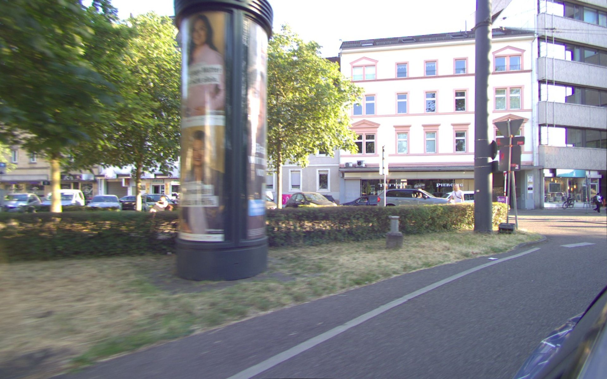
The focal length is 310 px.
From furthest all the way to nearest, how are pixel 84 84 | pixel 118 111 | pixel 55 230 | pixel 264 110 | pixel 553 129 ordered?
pixel 553 129, pixel 118 111, pixel 55 230, pixel 264 110, pixel 84 84

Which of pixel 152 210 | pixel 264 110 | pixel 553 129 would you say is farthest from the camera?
pixel 553 129

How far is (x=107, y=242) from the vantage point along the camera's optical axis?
6.08 metres

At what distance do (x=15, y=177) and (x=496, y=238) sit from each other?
50.7 meters

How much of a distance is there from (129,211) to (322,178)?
32145 millimetres

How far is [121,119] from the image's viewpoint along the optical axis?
35.7 ft

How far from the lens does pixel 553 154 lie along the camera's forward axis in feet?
92.8

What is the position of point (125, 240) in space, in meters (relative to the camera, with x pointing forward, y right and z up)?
(6.22, -3.45, -1.05)

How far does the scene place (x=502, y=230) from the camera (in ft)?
31.0

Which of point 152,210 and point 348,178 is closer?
point 152,210

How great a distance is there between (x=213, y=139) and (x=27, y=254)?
13.9 ft

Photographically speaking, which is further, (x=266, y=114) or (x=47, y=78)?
(x=266, y=114)

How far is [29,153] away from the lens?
10.1 meters

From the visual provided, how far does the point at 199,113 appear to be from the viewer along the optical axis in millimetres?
4814

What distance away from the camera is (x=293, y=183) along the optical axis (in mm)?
32837

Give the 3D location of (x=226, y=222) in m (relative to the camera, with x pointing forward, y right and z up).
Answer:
(4.74, -1.09, -0.53)

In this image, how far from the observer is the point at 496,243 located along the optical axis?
8.07 meters

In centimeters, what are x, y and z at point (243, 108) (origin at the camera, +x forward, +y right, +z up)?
(491, -88, 116)

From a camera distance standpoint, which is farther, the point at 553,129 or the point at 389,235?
the point at 553,129

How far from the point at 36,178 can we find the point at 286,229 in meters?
44.3

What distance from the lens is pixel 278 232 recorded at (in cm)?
749

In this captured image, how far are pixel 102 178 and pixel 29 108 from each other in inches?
1479

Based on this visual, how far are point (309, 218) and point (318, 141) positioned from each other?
829cm
